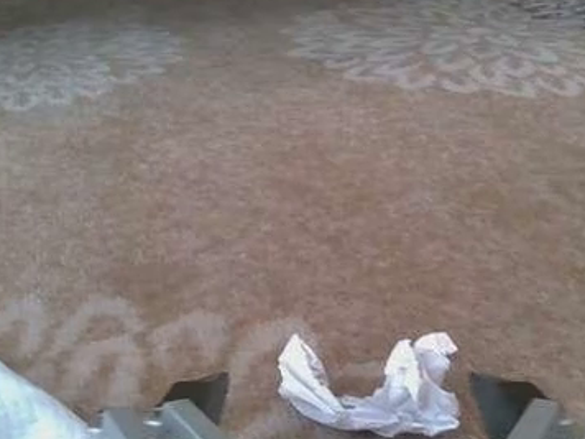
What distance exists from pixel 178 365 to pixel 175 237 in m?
0.107

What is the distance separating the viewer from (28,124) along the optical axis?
0.535 meters

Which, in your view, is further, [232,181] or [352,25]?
[352,25]

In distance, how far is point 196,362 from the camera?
277 mm

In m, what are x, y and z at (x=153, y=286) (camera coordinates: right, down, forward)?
(-0.070, 0.034, 0.327)

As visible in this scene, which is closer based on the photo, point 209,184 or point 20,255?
point 20,255

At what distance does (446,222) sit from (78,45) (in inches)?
21.30

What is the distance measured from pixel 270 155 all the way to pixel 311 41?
0.304 meters

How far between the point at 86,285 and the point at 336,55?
425 millimetres

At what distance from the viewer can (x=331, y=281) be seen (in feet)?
1.060

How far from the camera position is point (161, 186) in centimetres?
42.5

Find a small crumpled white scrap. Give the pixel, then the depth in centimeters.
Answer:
(396,388), 23.4 centimeters

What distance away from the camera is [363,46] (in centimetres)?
70.1

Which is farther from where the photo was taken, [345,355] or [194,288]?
[194,288]

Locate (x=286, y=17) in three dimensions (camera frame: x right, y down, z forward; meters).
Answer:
(-0.007, -0.257, 0.830)

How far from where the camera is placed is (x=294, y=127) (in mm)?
507

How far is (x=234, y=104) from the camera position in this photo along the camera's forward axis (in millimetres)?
557

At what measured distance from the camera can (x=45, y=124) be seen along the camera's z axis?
1.751 ft
